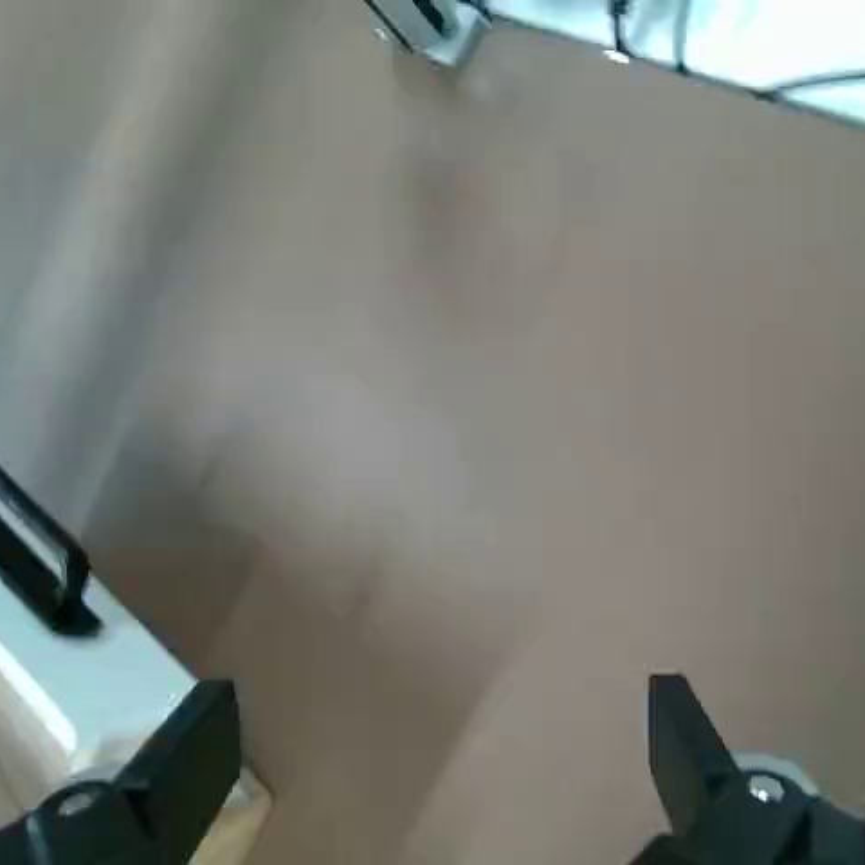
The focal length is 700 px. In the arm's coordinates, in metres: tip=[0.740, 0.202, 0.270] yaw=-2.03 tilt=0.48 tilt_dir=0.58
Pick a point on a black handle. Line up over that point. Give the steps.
Black handle: at (49, 590)
Spot straight below the gripper: (667, 581)
Gap right in the image ≈ -0.312 m
Gap up in the image ≈ -0.001 m
Image right, in the arm's axes = (cos(yaw), sin(yaw)) = (cos(-2.03), sin(-2.03)) = (-0.443, -0.896)
Image up, in the arm's axes = (-sin(yaw), cos(yaw)) = (0.896, -0.443)
Move = gap right × image right + gap up × image up = -0.312 × (-0.443, -0.896) + (-0.001) × (0.896, -0.443) = (0.137, 0.280) m
Target = tip + move = (0.740, 0.202) + (0.137, 0.280) = (0.877, 0.482) m
Distance to move = √(0.137² + 0.280²) = 0.312 m
Lined up before the move (within 0.02 m)? 0.312 ≥ 0.02, so no
